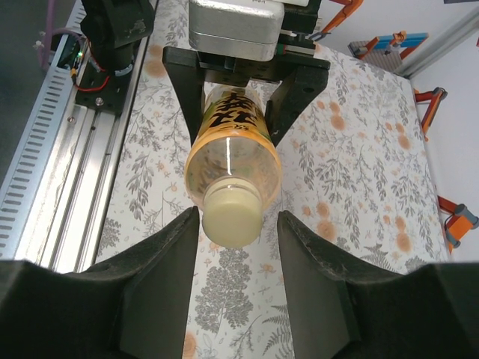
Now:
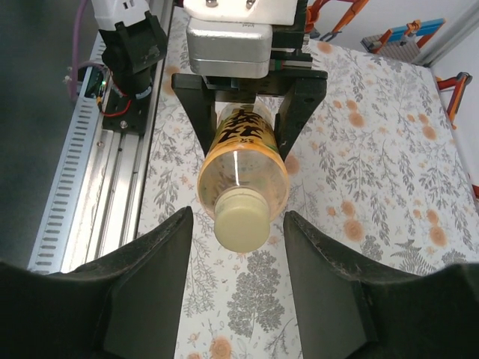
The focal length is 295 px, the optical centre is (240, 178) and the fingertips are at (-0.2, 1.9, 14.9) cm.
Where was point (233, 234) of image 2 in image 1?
[224, 228]
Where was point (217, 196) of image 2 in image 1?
[205, 183]
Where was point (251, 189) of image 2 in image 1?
[245, 180]
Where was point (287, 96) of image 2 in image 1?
[284, 83]
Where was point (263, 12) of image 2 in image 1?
out of view
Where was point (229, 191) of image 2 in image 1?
[221, 180]
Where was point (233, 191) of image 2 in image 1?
[226, 180]
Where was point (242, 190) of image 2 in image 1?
[235, 180]
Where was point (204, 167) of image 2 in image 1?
[194, 151]
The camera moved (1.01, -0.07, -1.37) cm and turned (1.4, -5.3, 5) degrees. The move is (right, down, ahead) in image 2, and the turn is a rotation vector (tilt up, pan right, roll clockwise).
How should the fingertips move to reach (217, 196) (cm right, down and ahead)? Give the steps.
Match in image 1: (205, 183)
Lens distortion: small
With the camera's turn undone = (205, 183) rotated by (-1.4, 5.3, -5) degrees = (233, 192)
Parallax in x = 233 − 217 = 16 px
Pixels from centre = 233 − 240 = -7 px
Depth = (focal length × move right − pixels from centre × move ahead) ÷ parallax = (295 × 1.01 − (-7) × (-1.37)) ÷ 16 = (297.95 − 9.59) ÷ 16 = 288.36 ÷ 16 = 18.0 cm
Right of the camera = (x − centre x) × depth ÷ focal length = (217 − 240) × 18.0 ÷ 295 = -1.4 cm
Down from the camera = (y − centre y) × depth ÷ focal length = (196 − 178) × 18.0 ÷ 295 = 1.1 cm
Offset = (right, down, depth) − fingertips = (-1.4, 1.1, 18.0) − (-0.2, 1.9, 14.9) = (-1.2, -0.8, 3.1) cm
If I closed now, would that point be between the fingertips? no
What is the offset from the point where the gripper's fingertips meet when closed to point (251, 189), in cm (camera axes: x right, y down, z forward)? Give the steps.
Match in image 1: (245, 180)
Lens distortion: small
With the camera's turn undone = (245, 180) rotated by (-1.4, 5.3, -5) degrees = (273, 186)
Parallax in x = 273 − 251 = 22 px
Pixels from centre = 273 − 240 = 33 px
Depth = (focal length × move right − pixels from centre × move ahead) ÷ parallax = (295 × 1.01 − 33 × (-1.37)) ÷ 22 = (297.95 − (-45.21)) ÷ 22 = 343.16 ÷ 22 = 15.6 cm
Right of the camera = (x − centre x) × depth ÷ focal length = (251 − 240) × 15.6 ÷ 295 = 0.6 cm
Down from the camera = (y − centre y) × depth ÷ focal length = (189 − 178) × 15.6 ÷ 295 = 0.6 cm
Offset = (right, down, depth) − fingertips = (0.6, 0.6, 15.6) − (-0.2, 1.9, 14.9) = (0.8, -1.3, 0.7) cm
If I closed now, would that point be between the fingertips? maybe
